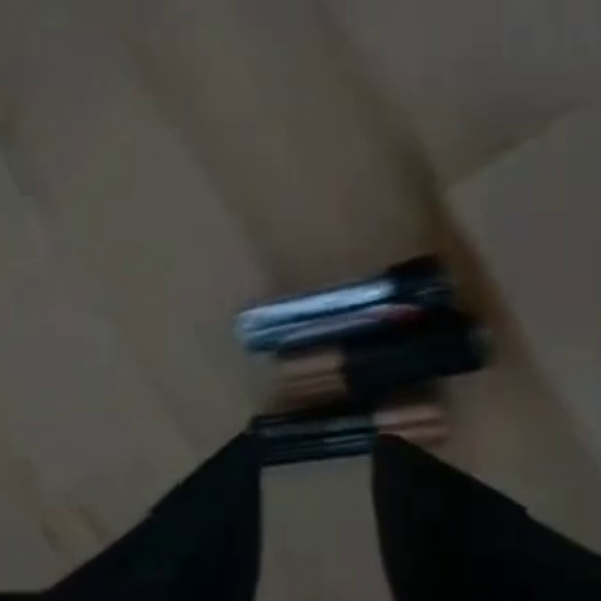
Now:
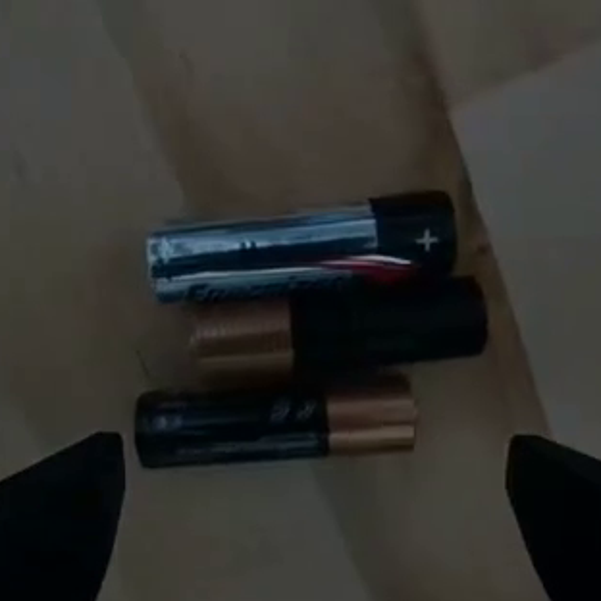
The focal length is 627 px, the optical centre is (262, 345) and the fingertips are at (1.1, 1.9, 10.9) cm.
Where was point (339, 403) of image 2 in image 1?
[382, 412]
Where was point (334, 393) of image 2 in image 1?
[379, 406]
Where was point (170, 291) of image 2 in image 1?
[258, 346]
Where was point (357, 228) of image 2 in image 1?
[377, 288]
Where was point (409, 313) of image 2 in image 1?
[421, 342]
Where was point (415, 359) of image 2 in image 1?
[433, 375]
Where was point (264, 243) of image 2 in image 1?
[318, 306]
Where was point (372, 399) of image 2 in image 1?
[405, 408]
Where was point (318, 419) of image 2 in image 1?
[370, 425]
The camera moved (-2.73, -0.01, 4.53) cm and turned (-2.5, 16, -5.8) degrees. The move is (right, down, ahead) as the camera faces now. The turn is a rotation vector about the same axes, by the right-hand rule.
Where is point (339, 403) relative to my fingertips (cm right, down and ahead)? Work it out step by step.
In image 1: (382, 412)
Lens distortion: small
Without the rotation = (382, 412) rotated by (2.5, -16, 5.8) degrees = (200, 386)
Shift in x = 200 - 339 = -139 px
Pixels from centre = 200 - 262 = -62 px
Depth = (focal length * move right - pixels from centre * move ahead) / shift = (627 * (-2.73) - (-62) * 4.53) / (-139) = (-1711.71 - (-280.86)) / (-139) = -1430.85 / (-139) = 10.3 cm
Right of the camera = (x - centre x) * depth / focal length = (339 - 262) * 10.3 / 627 = 1.3 cm
Down from the camera = (y - centre y) * depth / focal length = (403 - 345) * 10.3 / 627 = 1.0 cm
From the fingertips = (right, down, depth) - fingertips = (1.3, 1.0, 10.3) - (1.1, 1.9, 10.9) = (0.2, -0.9, -0.6) cm
Would closing now pinch that exact spot? maybe
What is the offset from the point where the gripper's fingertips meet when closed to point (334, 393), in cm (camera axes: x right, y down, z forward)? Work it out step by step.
In image 1: (379, 406)
Lens distortion: small
Without the rotation = (379, 406) rotated by (2.5, -16, 5.8) degrees = (197, 380)
Shift in x = 197 - 334 = -137 px
Pixels from centre = 197 - 262 = -65 px
Depth = (focal length * move right - pixels from centre * move ahead) / shift = (627 * (-2.73) - (-65) * 4.53) / (-137) = (-1711.71 - (-294.45)) / (-137) = -1417.26 / (-137) = 10.3 cm
Right of the camera = (x - centre x) * depth / focal length = (334 - 262) * 10.3 / 627 = 1.2 cm
Down from the camera = (y - centre y) * depth / focal length = (393 - 345) * 10.3 / 627 = 0.8 cm
From the fingertips = (right, down, depth) - fingertips = (1.2, 0.8, 10.3) - (1.1, 1.9, 10.9) = (0.1, -1.1, -0.6) cm
Would closing now pinch that exact spot? maybe
